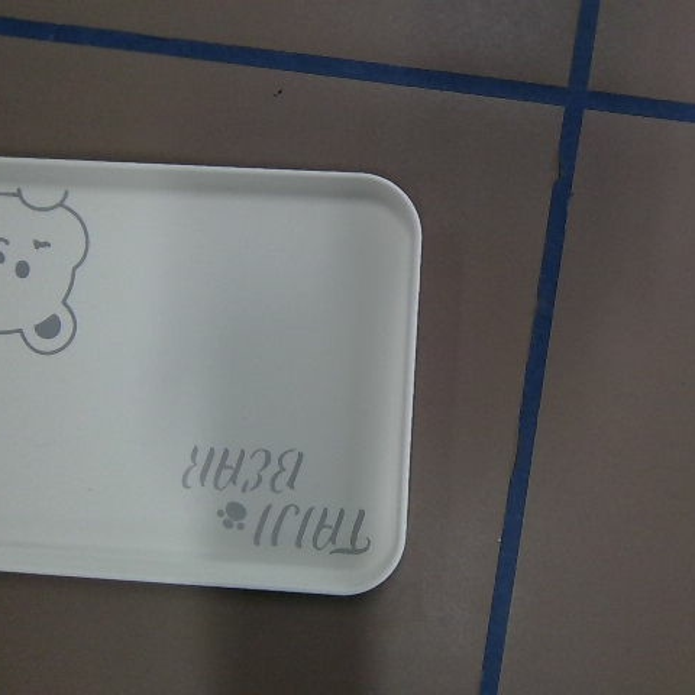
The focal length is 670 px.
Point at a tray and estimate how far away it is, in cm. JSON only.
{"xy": [187, 339], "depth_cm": 36.5}
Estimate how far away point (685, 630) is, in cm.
36.2
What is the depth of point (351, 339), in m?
0.362
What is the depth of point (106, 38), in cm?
36.4
